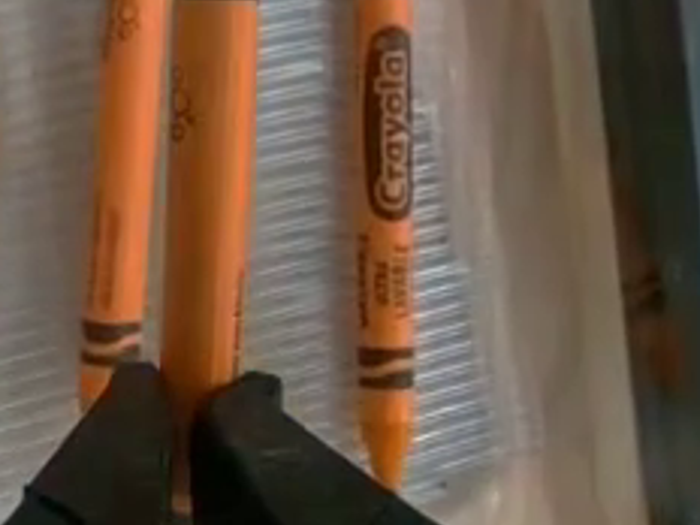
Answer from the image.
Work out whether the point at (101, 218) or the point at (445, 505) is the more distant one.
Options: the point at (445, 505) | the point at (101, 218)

the point at (445, 505)

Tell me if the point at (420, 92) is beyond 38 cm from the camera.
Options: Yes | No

No

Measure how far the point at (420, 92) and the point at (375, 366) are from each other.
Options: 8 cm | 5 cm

5 cm

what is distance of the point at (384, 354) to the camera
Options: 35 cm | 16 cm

16 cm

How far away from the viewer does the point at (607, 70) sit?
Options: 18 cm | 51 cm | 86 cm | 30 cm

18 cm

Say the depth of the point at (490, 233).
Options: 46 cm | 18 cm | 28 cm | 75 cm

18 cm

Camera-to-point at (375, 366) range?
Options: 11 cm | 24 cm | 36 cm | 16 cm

16 cm

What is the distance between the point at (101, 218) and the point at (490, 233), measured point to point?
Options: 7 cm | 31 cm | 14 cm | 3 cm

7 cm

